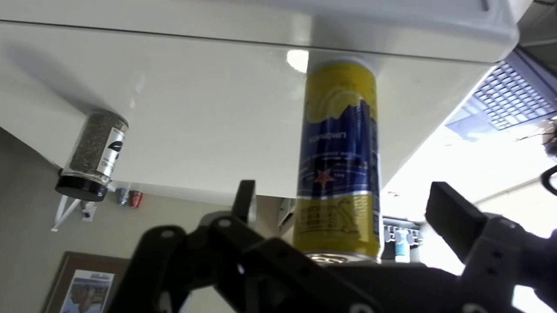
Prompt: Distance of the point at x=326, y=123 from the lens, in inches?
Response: 9.0 inches

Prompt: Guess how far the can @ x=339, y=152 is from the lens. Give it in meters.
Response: 0.215 meters

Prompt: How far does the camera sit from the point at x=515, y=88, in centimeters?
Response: 66.5 centimeters

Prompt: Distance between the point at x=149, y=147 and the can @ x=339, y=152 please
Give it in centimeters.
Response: 29.5 centimeters

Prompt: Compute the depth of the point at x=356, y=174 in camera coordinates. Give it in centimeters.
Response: 20.9 centimeters

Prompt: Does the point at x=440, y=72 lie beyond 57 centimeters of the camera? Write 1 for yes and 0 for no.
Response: 0

